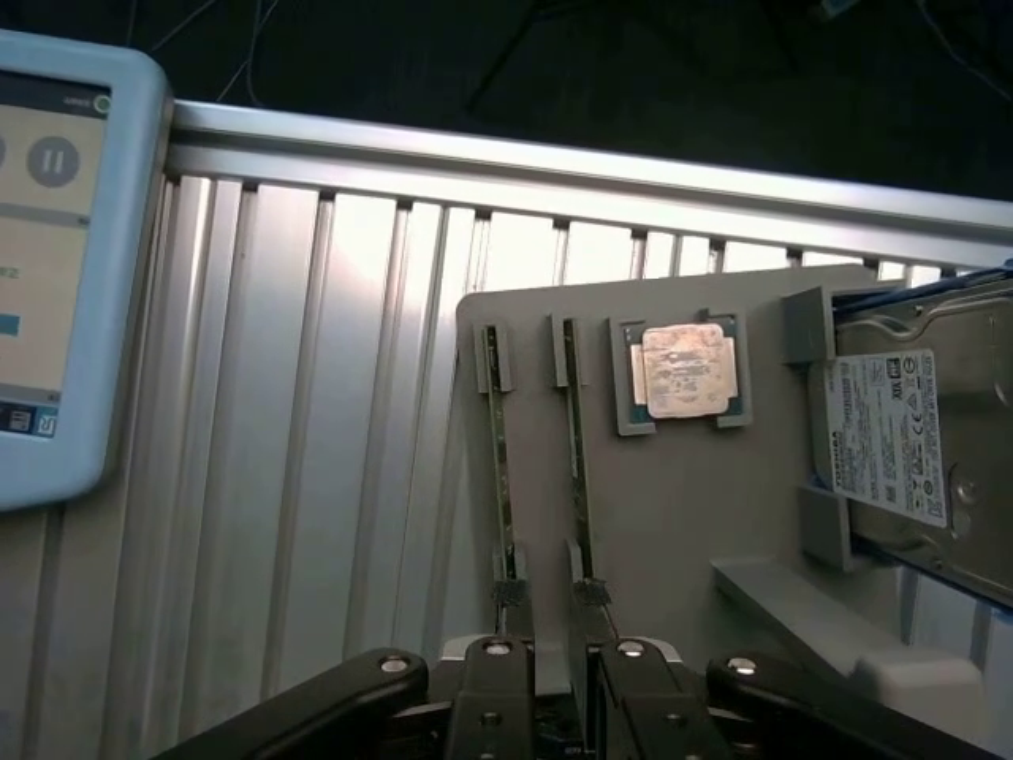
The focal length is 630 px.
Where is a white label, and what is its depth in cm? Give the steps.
Pixel: (880, 395)
Edges: (877, 355), (890, 509)
Apparent size = √((890 − 877)² + (509 − 355)²) = 155 px
Real size ≈ 6.0 cm
Distance from the camera = focal length × real size ÷ apparent size = 630 × 6.0 ÷ 155 = 24.4 cm
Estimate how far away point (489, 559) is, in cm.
31.1
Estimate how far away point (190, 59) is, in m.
1.143
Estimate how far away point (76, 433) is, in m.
0.279
